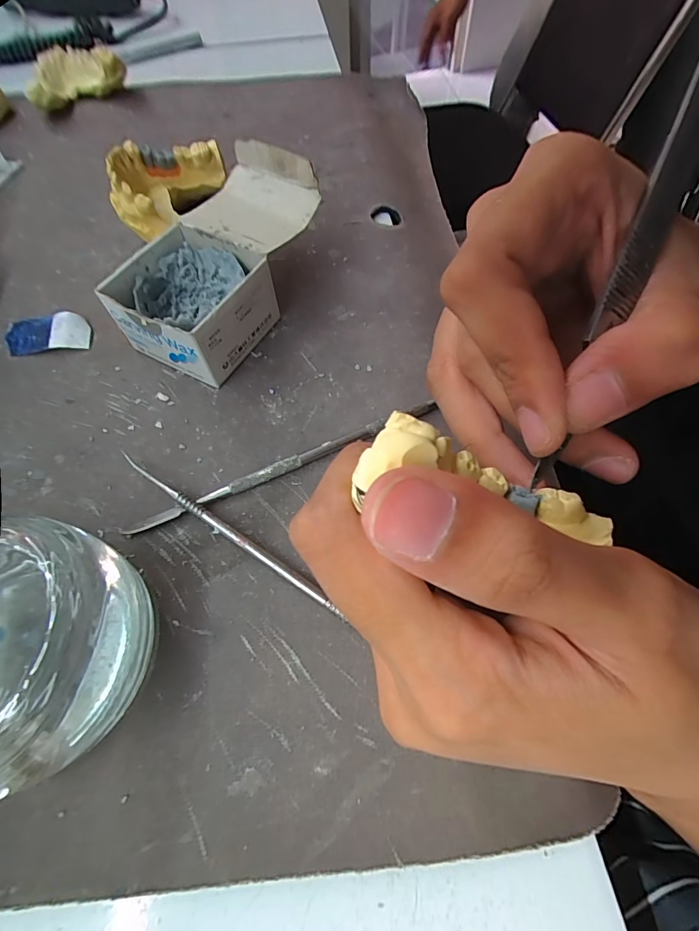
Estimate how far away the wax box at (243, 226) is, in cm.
19.6
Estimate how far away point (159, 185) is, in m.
0.217
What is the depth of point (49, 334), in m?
0.201
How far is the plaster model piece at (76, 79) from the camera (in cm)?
31.1
